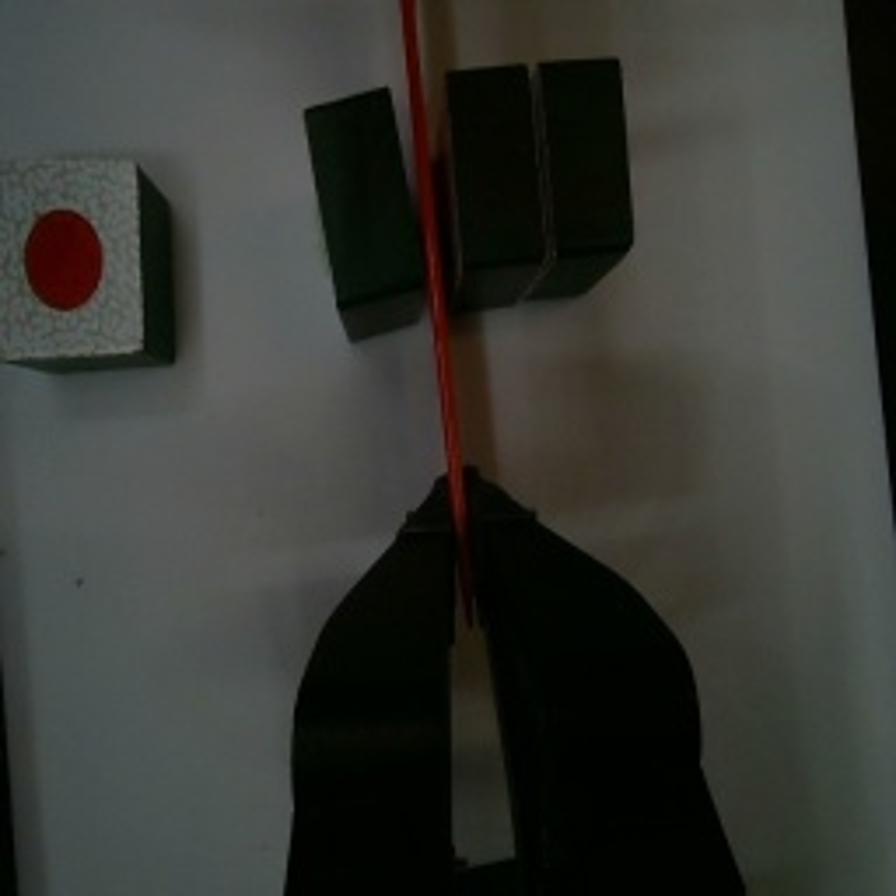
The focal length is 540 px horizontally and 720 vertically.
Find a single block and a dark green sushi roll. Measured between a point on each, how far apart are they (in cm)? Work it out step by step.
Single block: pixel (351, 211), depth ≈ 11.7 cm
Dark green sushi roll: pixel (586, 169), depth ≈ 11.9 cm
Difference across the image ≈ 5.2 cm
Depth difference = 11.9 − 11.7 = 0.2 cm
Distance = √(difference across the image² + depth difference²) = √(5.2² + 0.2²) = 5.2 cm
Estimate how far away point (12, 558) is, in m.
0.15
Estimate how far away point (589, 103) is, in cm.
11.9
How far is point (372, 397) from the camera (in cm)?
15.1
